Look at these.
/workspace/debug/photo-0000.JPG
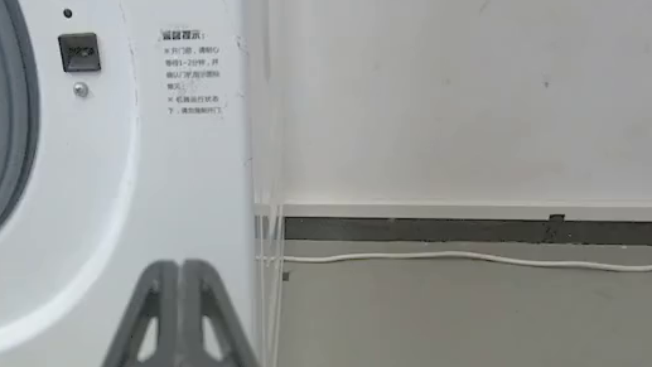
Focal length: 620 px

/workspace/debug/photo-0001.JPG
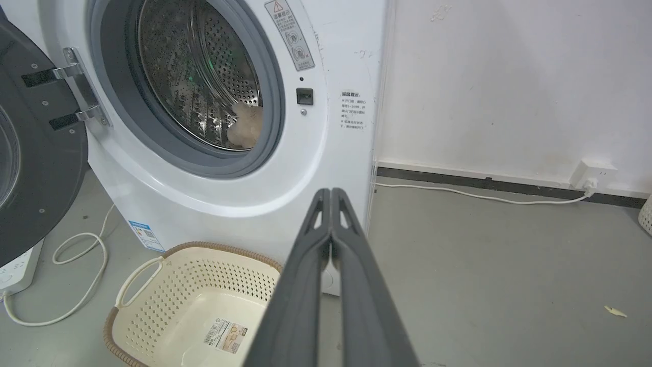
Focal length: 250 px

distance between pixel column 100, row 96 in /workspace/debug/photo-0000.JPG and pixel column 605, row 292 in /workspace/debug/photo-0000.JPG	78.7 centimeters
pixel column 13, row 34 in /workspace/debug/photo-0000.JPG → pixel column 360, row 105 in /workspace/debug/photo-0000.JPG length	62.1 centimeters
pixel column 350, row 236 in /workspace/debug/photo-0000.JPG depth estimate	100.5 centimeters
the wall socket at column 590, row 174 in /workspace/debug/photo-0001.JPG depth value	74.4 centimeters
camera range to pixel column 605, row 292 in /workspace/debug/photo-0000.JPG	92.8 centimeters
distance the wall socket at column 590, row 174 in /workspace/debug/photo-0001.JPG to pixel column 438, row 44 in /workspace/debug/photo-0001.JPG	63.7 centimeters
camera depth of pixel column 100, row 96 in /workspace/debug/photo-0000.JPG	35.1 centimeters
